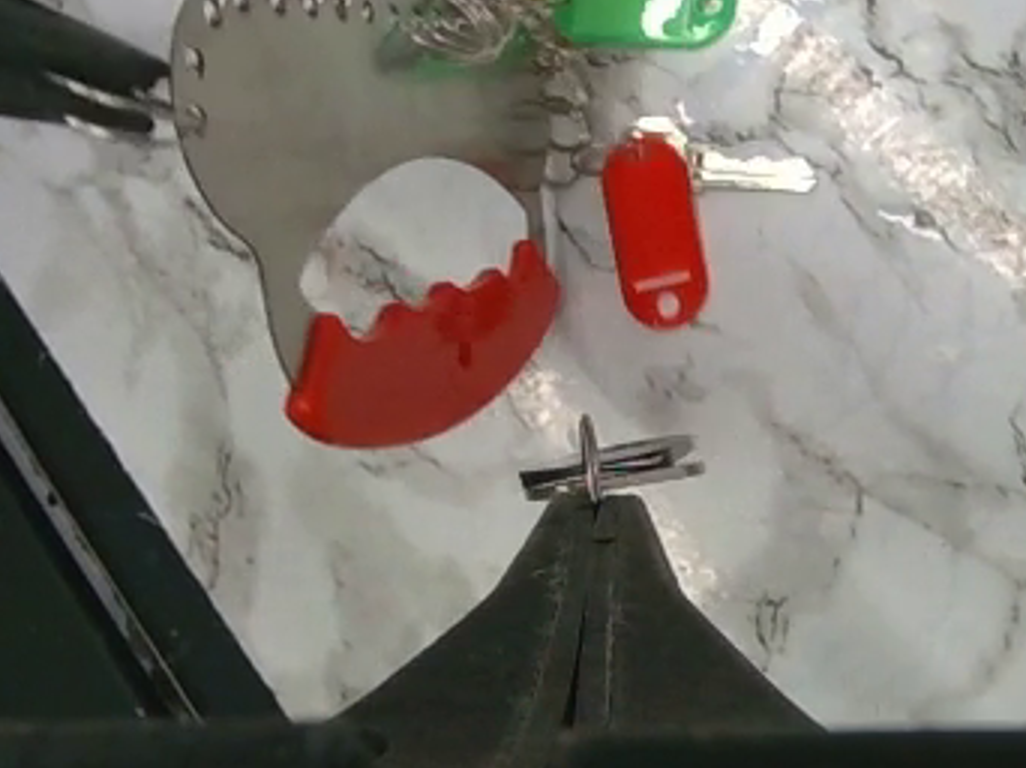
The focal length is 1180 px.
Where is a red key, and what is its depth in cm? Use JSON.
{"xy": [649, 178], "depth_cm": 28.1}
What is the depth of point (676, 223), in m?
0.279
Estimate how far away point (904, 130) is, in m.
0.280
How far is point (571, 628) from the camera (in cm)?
9.8
